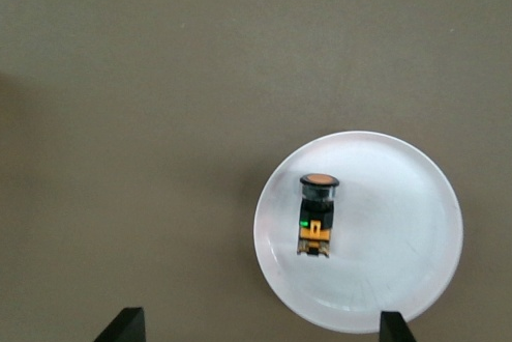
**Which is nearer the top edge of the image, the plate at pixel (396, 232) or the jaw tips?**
The plate at pixel (396, 232)

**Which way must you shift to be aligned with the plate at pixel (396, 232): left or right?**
right

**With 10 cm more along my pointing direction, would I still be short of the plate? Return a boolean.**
True

